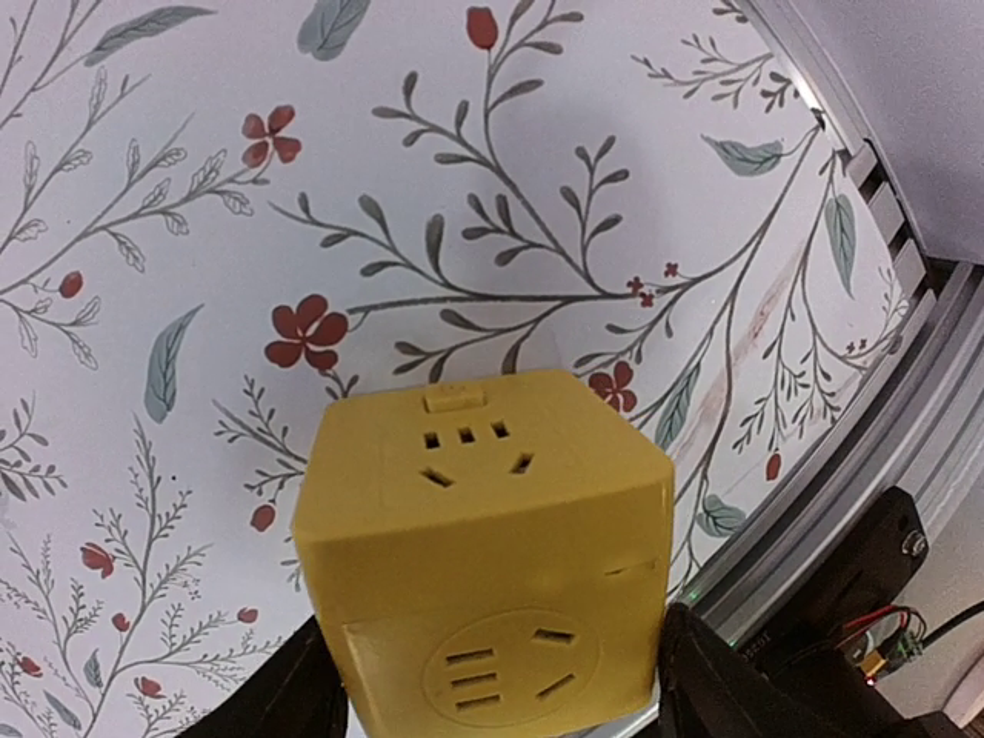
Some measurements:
From the end effector fingertips to the yellow cube plug adapter seen at x=483, y=561 it is 33 mm.
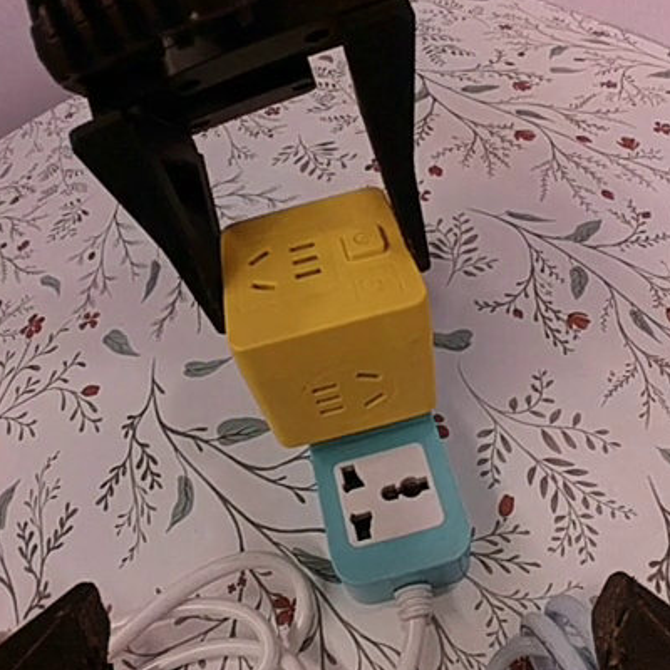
From the end effector fingertips to the teal power strip seen at x=392, y=518 it is 101 mm.
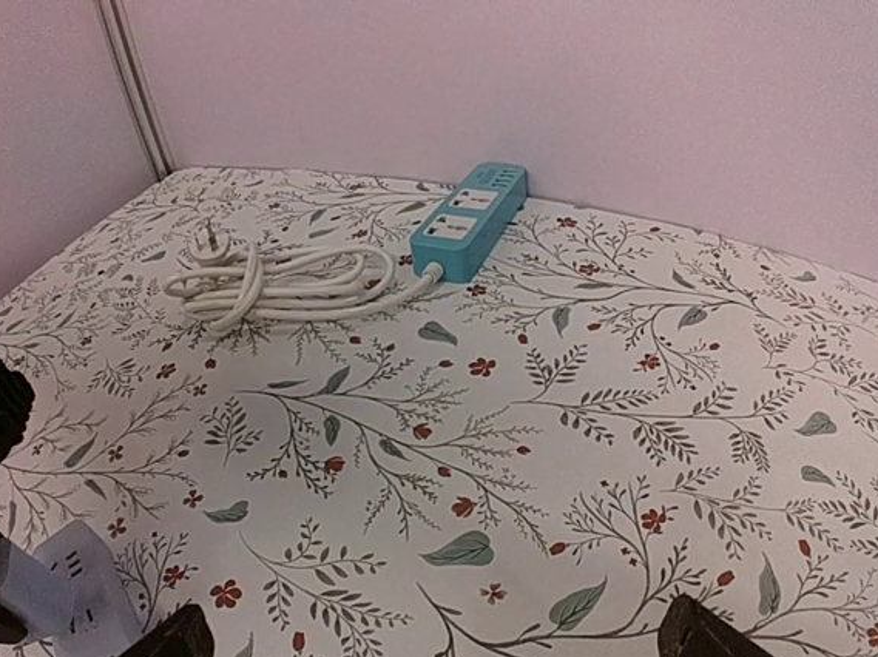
From the end effector fingertips to the teal power strip seen at x=469, y=224 it is 350 mm.
